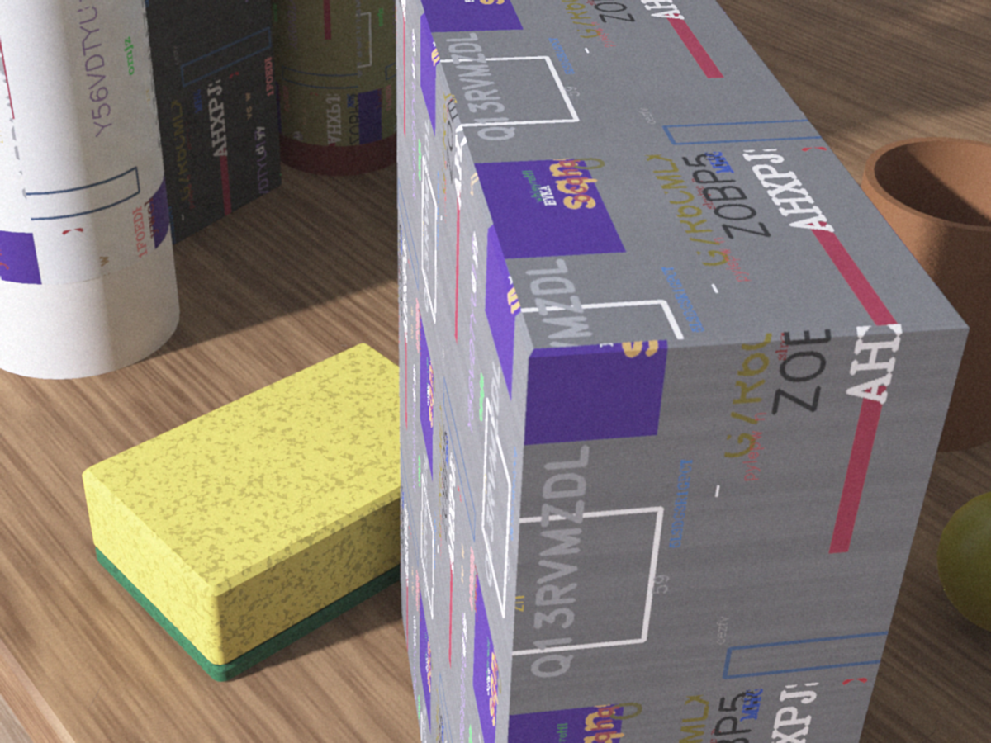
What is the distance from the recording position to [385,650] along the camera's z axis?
414 mm

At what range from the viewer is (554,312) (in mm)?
189

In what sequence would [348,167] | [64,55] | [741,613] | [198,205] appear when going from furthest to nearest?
[348,167] > [198,205] > [64,55] > [741,613]

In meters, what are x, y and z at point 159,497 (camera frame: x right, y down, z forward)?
(-0.096, 0.036, 0.411)

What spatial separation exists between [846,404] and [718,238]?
30 millimetres

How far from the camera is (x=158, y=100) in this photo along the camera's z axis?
1.829ft

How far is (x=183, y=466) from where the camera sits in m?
0.422

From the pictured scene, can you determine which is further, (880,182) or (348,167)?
(348,167)

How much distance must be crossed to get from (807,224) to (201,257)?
41.4 cm

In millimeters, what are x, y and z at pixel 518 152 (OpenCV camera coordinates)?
(4, -35, 226)

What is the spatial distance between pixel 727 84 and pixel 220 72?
0.371 m

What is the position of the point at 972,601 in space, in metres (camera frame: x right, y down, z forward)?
(0.137, 0.066, 0.410)

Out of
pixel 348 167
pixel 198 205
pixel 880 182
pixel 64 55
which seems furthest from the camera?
pixel 348 167

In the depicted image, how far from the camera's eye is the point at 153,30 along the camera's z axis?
0.542 meters

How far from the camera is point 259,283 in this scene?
1.881 feet

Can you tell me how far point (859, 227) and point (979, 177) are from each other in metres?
0.319

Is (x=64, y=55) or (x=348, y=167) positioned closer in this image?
(x=64, y=55)

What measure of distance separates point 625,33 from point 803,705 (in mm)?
125

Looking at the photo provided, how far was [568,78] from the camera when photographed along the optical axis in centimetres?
25.0

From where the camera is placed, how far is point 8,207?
0.476 m

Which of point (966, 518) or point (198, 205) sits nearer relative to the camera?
point (966, 518)

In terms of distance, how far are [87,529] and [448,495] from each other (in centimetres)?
21.0

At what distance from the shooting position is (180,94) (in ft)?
1.858
